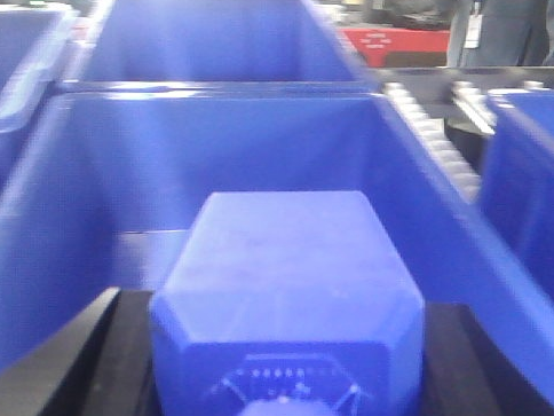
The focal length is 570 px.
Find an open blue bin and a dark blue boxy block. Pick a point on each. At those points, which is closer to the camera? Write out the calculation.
Open blue bin: at (92, 194), depth ≈ 59.3 cm
Dark blue boxy block: at (289, 309), depth ≈ 8.4 cm
Depths: 8.4 < 59.3
Closer: dark blue boxy block
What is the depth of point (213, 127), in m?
0.58
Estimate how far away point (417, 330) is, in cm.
8.7
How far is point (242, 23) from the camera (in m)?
0.98
